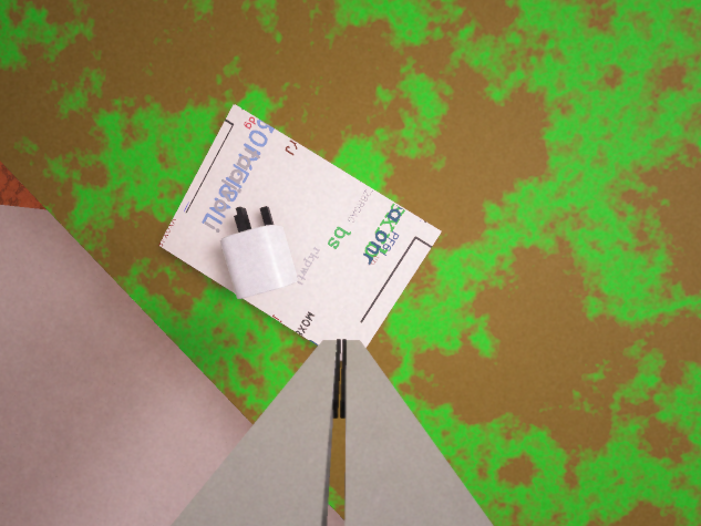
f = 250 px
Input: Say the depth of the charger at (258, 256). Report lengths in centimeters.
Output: 17.6cm
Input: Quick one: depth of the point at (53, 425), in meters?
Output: 0.399m
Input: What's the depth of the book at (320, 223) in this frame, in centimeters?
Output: 20.6cm
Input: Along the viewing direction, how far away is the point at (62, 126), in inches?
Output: 9.2in
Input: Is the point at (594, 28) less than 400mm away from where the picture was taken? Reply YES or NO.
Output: YES
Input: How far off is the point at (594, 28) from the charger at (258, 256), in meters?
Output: 0.311m
